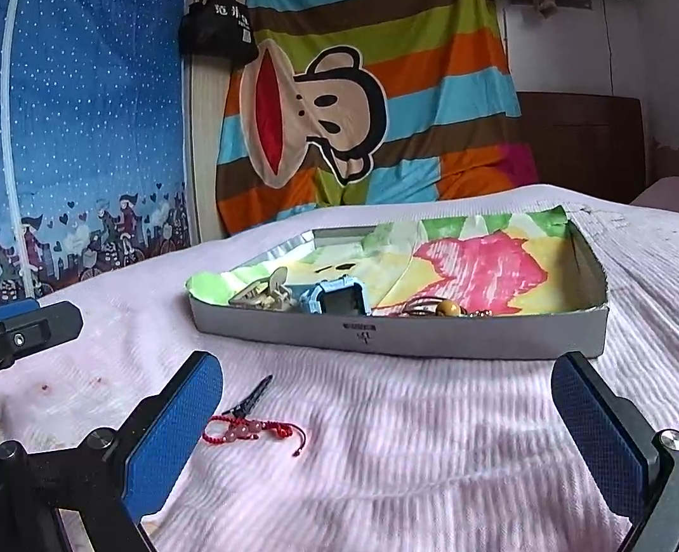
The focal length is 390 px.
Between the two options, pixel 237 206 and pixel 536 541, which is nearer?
pixel 536 541

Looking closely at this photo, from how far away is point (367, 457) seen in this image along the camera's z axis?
19.6 centimetres

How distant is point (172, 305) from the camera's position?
0.370 meters

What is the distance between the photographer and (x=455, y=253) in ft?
1.394

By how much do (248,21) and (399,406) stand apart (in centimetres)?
165.2

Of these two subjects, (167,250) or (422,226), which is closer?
(422,226)

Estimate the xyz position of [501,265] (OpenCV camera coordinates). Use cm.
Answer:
(16.6, -0.9, 37.7)

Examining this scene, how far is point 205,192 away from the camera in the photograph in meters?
1.550

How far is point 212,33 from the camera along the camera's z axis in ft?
3.947

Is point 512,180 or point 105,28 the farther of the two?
point 512,180

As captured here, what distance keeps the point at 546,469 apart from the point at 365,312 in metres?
0.190

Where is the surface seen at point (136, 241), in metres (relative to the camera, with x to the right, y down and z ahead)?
(-0.649, -0.096, 1.121)

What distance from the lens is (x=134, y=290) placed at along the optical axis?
38.0cm

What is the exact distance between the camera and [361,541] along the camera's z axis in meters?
0.136

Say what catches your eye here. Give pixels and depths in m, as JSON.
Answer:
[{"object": "clip", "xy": [252, 397], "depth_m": 0.267}]

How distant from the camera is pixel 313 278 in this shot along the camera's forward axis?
1.458 feet

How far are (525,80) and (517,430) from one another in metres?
1.790

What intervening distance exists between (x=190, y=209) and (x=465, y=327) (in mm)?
1458
